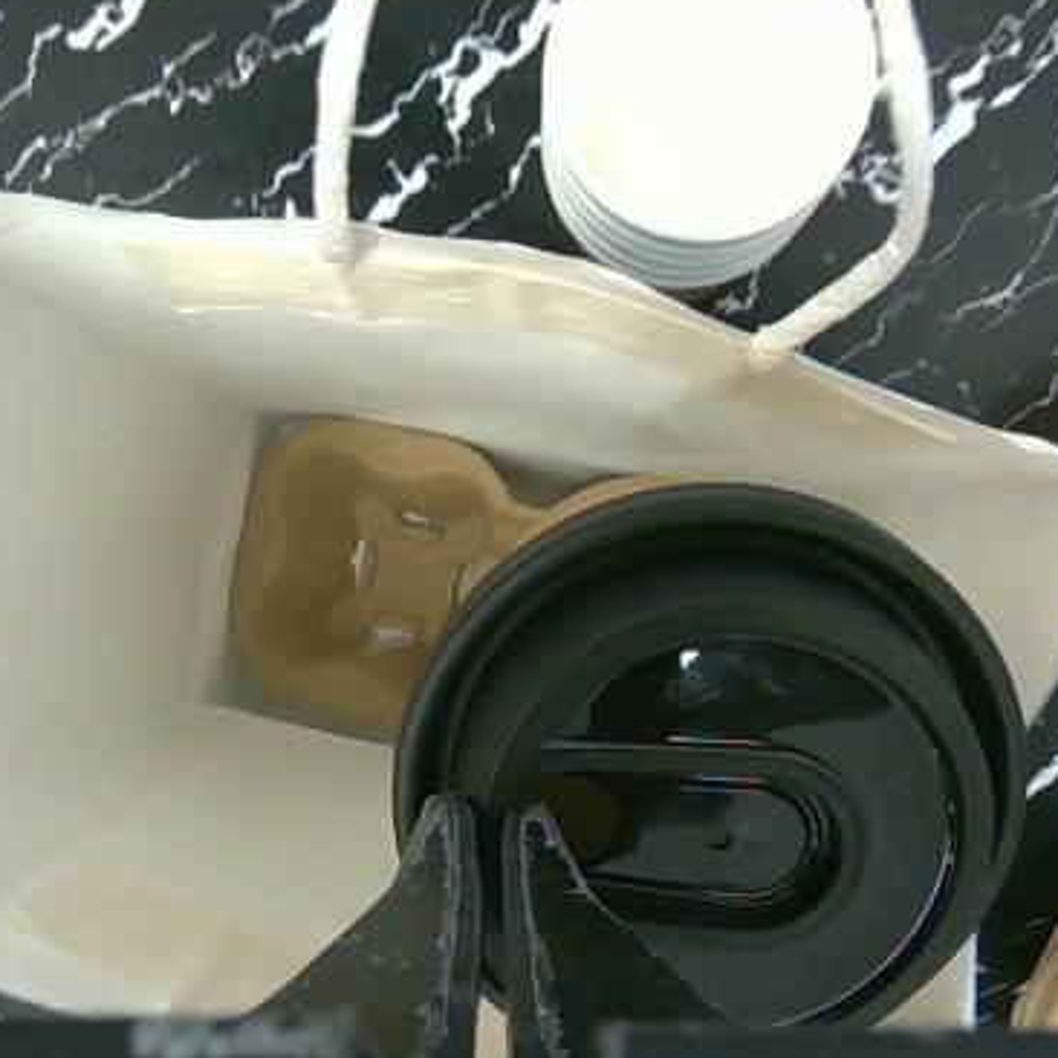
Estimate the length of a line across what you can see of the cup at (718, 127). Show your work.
Physical size ≈ 8.6 cm
Endpoints: (542, 127), (865, 127)
Apparent size = 865 − 542 = 323 px
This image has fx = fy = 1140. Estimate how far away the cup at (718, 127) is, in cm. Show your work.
Distance = focal length × physical size ÷ apparent size = 1140 × 8.6 ÷ 323 = 30.4 cm
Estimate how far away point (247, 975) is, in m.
0.231
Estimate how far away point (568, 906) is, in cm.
10.3
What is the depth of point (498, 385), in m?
0.293
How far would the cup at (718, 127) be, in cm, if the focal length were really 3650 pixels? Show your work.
Distance = focal length × physical size ÷ apparent size = 3650 × 8.6 ÷ 323 = 97.2 cm
